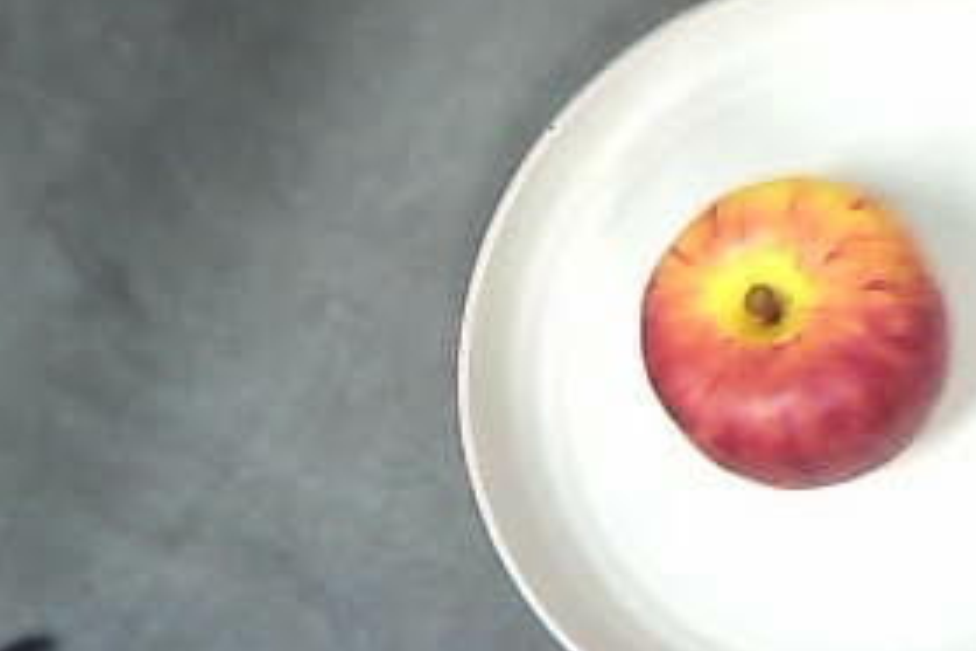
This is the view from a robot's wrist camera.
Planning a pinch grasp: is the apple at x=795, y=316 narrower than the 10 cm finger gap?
yes
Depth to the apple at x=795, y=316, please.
approx. 355 mm
